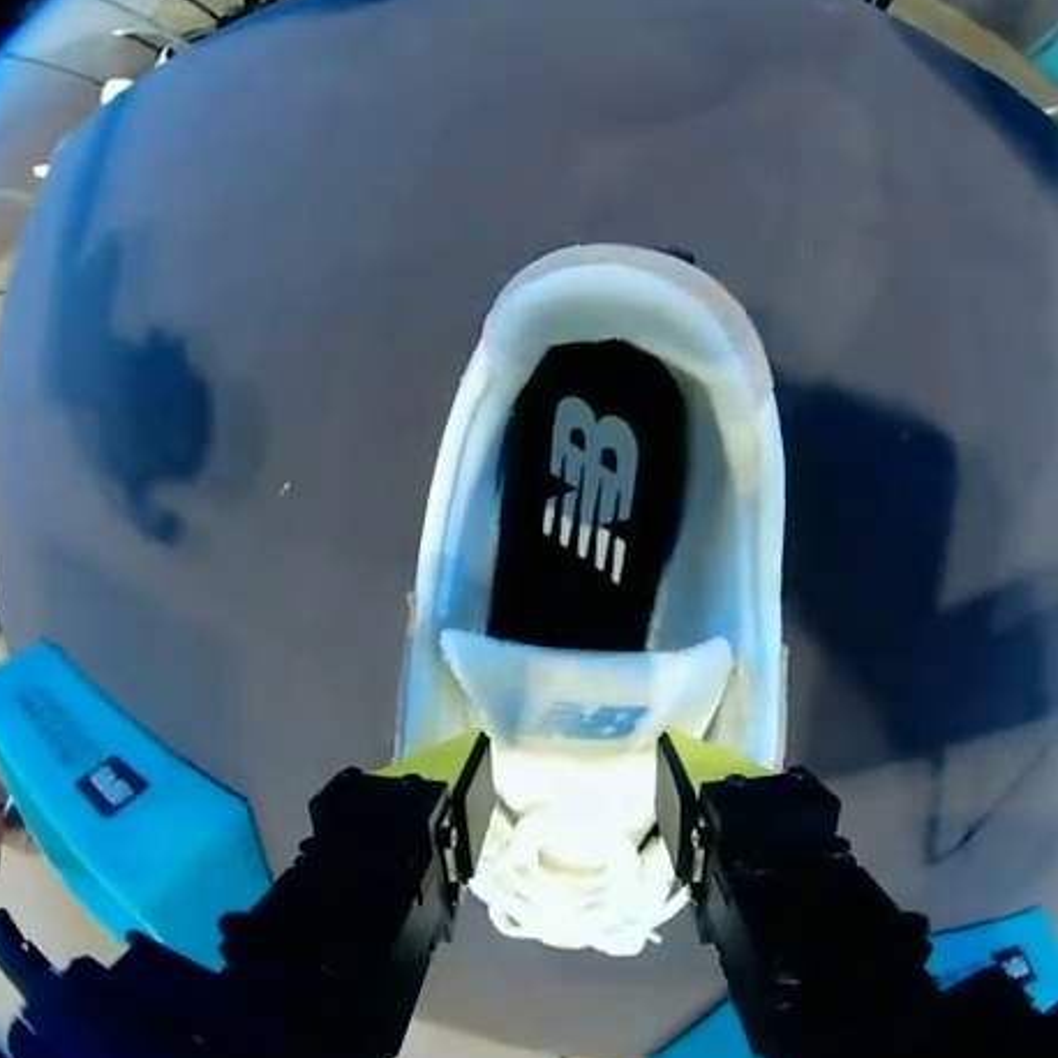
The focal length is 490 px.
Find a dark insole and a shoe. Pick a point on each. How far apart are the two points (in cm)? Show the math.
Dark insole: pixel (597, 430), depth ≈ 14.9 cm
Shoe: pixel (597, 594), depth ≈ 16.1 cm
Gap across the image ≈ 5.2 cm
Depth gap = 16.1 - 14.9 = 1.2 cm
Total distance = √(gap across the image² + depth gap²) = √(5.2² + 1.2²) = 5.3 cm
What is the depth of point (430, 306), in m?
0.185
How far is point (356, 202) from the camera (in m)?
0.176
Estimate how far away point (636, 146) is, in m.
0.159
